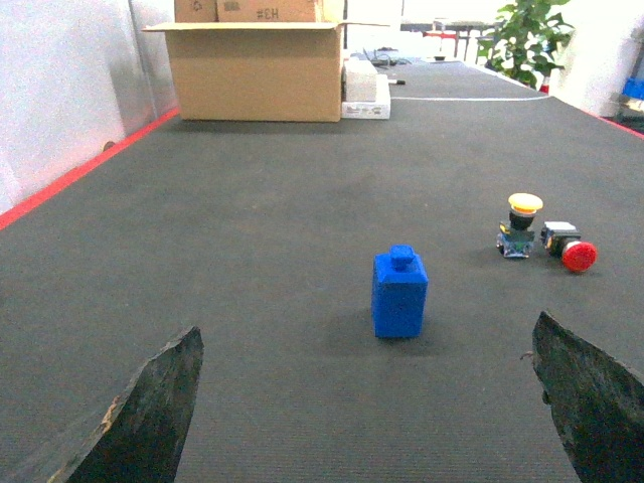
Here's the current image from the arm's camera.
Going 10 centimetres along the direction the fingers point: short of the blue bin at (400, 282) still?
A) No B) Yes
Answer: B
What is the lateral distance, with direction, from the gripper tips to the blue bin at (400, 282)?
A) right 5.7 centimetres B) left 5.7 centimetres
Answer: A
